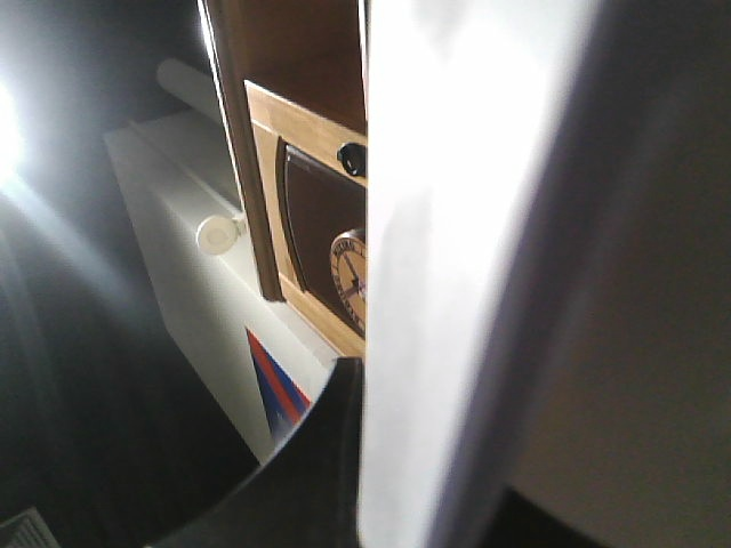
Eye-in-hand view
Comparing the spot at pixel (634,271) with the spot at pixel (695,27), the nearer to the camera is the spot at pixel (695,27).
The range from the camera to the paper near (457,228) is 5.7 cm.
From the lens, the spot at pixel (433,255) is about 6.2 cm away.
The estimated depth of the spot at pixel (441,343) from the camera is 6.3 cm.
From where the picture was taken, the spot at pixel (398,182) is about 6.5 cm away.
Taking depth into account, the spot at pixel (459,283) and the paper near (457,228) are 0.6 cm apart.
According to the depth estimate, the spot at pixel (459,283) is 5.9 cm from the camera.
